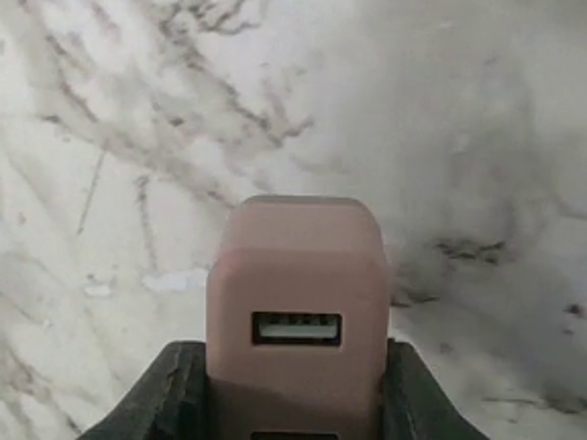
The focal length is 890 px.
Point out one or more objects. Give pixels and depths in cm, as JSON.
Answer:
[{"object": "pink plug", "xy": [294, 347], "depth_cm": 12.4}]

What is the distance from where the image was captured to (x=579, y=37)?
157mm

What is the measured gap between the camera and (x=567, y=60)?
0.159 metres

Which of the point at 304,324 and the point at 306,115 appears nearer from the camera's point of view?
the point at 304,324

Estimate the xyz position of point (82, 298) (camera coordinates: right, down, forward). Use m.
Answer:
(-0.061, 0.023, 0.261)

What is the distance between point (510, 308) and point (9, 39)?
0.170 m

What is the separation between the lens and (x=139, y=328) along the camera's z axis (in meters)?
0.246

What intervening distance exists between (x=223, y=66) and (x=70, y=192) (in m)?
0.071

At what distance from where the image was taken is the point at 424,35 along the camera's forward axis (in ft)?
0.580

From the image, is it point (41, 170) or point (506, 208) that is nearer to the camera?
point (506, 208)

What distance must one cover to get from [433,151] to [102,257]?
112 millimetres

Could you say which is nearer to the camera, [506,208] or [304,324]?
[304,324]

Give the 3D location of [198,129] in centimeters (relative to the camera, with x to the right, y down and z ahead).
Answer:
(-2.3, -2.2, 22.0)

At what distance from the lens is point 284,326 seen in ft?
0.411

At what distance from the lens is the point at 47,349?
0.906 feet

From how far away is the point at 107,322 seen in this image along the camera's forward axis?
255mm

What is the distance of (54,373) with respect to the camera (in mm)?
276
